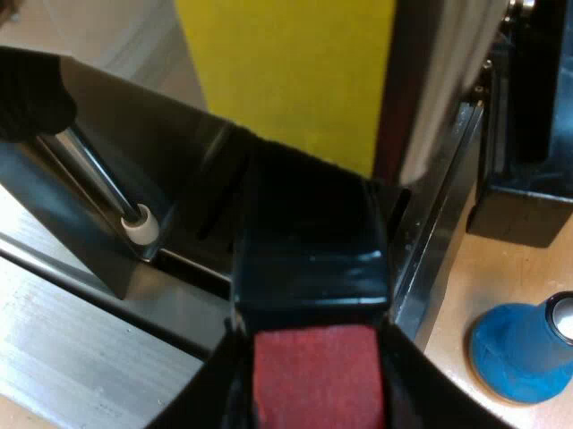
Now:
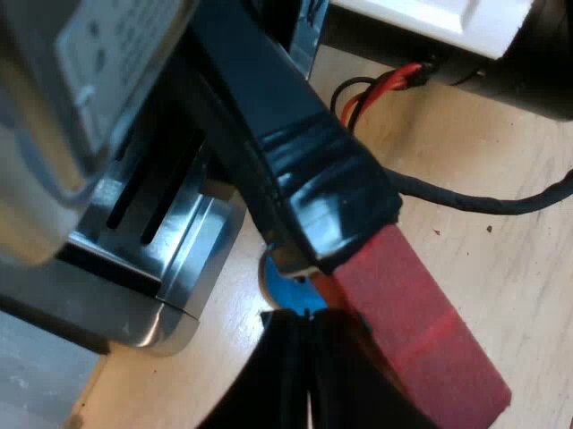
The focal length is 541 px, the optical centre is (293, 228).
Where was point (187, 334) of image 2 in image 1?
hidden
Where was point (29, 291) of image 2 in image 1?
hidden
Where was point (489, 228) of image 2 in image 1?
out of view
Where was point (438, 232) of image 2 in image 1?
out of view
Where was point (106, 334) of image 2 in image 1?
hidden
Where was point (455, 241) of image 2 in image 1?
out of view
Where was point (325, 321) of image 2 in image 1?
on the gripper
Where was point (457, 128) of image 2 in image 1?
out of view
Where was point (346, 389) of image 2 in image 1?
on the gripper
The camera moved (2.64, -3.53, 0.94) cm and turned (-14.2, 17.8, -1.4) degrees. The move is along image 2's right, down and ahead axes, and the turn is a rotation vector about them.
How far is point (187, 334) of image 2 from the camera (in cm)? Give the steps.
Same point in image 1: hidden, so can't triangulate
Depth by eye ~ 27.1 cm
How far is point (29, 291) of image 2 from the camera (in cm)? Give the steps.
Same point in image 1: hidden, so can't triangulate
Depth by eye ~ 22.1 cm
